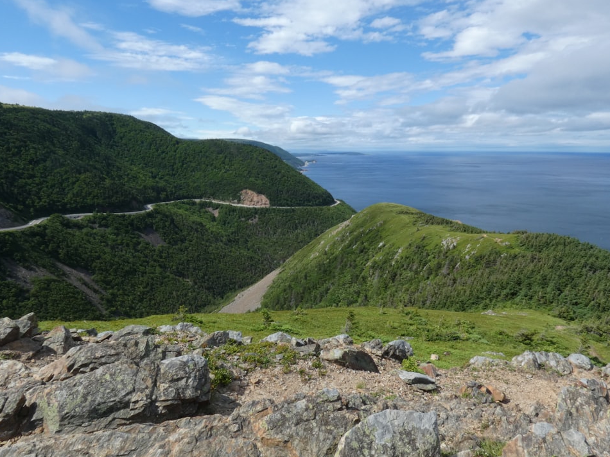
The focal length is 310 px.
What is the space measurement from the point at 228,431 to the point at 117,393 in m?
3.94

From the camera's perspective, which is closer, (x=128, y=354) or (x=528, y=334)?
(x=128, y=354)

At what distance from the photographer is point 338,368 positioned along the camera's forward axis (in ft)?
55.6

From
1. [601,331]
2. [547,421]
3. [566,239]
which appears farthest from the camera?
[566,239]

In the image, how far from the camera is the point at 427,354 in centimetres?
2248

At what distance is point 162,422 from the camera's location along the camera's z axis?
33.3 feet

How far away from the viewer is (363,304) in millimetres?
72017

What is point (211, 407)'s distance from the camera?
39.9 feet

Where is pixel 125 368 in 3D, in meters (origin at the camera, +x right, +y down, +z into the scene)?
(-6.32, 4.99, 10.77)

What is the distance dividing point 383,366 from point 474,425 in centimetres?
637

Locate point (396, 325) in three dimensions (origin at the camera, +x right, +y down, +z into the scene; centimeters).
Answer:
(939, 1009, 3150)

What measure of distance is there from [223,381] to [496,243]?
205 ft

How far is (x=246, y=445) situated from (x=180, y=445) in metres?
1.88

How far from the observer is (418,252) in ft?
246

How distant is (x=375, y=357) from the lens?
19.6 metres

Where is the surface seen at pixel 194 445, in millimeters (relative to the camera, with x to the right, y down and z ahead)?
(-3195, 6293, 8800)

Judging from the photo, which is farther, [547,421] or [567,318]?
[567,318]

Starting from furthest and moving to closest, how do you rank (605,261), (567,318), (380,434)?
(605,261)
(567,318)
(380,434)

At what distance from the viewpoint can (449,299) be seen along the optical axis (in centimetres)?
5081

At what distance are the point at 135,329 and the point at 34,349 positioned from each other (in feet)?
20.1

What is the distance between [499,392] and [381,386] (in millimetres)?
6138

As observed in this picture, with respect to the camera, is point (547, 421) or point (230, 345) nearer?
point (547, 421)

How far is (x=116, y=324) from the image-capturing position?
28.3 meters
